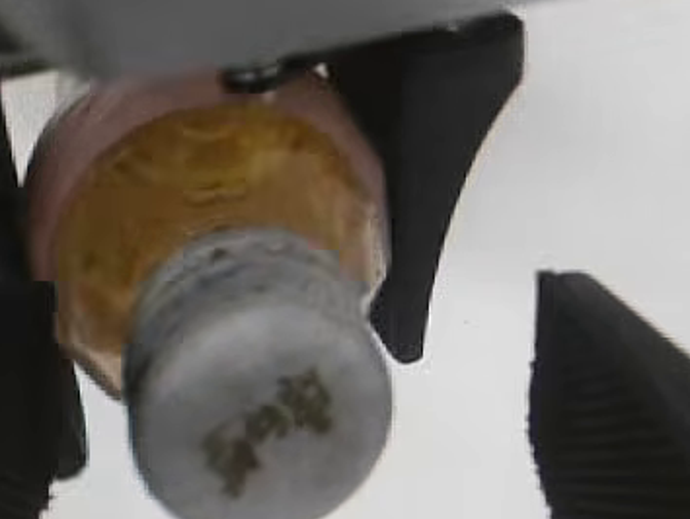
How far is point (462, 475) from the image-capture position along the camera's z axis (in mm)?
400

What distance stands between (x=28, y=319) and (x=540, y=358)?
0.060 meters

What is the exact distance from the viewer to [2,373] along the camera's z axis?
9.8 cm

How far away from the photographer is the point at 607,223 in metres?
0.380

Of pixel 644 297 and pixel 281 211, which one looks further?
pixel 644 297

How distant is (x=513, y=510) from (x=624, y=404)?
333 mm

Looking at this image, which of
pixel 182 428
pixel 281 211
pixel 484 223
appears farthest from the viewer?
pixel 484 223

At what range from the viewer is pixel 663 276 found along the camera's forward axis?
1.300ft

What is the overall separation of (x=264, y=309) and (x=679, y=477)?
43 mm

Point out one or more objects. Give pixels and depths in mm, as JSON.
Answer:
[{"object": "cap", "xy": [254, 406], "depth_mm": 105}]

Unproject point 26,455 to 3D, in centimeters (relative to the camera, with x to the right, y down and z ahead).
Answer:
(-3.5, 2.1, 10.7)

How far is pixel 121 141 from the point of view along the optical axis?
0.131m

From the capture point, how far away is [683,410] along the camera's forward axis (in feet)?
0.292

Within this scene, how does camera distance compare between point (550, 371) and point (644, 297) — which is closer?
point (550, 371)

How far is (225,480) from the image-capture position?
107 millimetres

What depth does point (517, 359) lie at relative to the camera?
1.275ft

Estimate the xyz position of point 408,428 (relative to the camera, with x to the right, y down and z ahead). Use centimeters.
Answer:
(2.4, 6.5, 38.4)

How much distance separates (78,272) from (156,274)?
0.062ft
